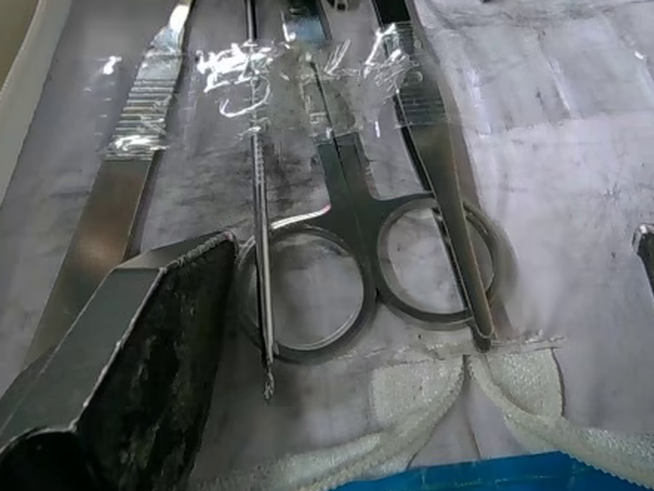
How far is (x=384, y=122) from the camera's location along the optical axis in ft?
0.386

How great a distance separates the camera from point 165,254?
87mm

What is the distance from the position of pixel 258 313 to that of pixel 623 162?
0.236ft

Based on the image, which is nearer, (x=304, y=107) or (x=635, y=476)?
(x=635, y=476)

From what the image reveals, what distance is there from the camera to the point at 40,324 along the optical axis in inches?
3.80

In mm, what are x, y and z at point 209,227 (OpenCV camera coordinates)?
(-21, -3, 106)

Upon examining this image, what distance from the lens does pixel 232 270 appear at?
0.098 m

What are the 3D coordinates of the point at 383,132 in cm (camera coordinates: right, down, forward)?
(1.1, -2.3, 11.6)

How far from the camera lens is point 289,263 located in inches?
3.99

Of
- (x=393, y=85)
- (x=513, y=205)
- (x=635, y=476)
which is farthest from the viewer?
(x=393, y=85)

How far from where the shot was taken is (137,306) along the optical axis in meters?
0.069

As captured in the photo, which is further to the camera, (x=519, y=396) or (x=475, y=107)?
(x=475, y=107)

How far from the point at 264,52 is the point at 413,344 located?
7.8 cm

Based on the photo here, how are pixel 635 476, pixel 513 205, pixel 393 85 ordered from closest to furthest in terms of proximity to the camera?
pixel 635 476 < pixel 513 205 < pixel 393 85

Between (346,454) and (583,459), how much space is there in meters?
0.032

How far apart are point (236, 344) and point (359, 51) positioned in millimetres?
74

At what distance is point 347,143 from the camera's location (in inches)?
4.53

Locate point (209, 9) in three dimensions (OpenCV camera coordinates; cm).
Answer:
(-2.9, -5.8, 14.3)

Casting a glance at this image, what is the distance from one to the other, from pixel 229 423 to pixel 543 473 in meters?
0.044

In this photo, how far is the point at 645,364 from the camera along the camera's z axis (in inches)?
3.24

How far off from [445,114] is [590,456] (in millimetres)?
69

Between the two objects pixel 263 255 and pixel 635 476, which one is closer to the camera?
pixel 635 476

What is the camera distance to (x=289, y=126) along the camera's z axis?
0.388 ft
